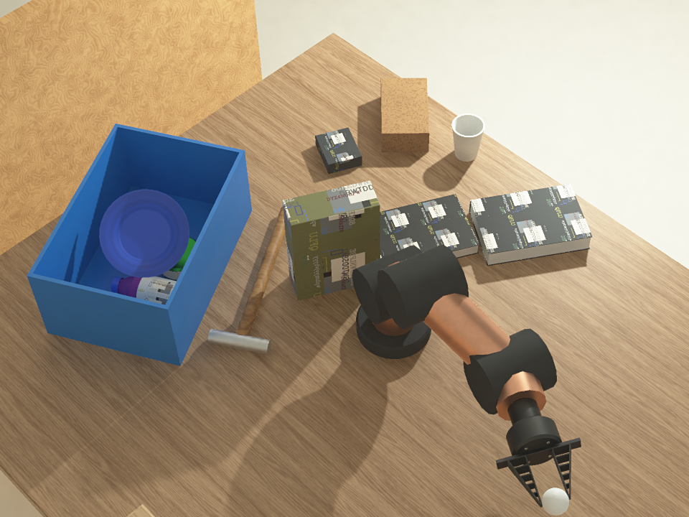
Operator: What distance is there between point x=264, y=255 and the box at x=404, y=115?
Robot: 0.43 meters
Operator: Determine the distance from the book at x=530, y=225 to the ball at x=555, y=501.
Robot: 0.68 meters
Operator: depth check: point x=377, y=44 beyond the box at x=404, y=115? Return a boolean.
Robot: true
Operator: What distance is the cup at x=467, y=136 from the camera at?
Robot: 2.43 meters
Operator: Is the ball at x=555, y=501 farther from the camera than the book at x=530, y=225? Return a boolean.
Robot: false
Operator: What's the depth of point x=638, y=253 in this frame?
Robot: 2.34 meters
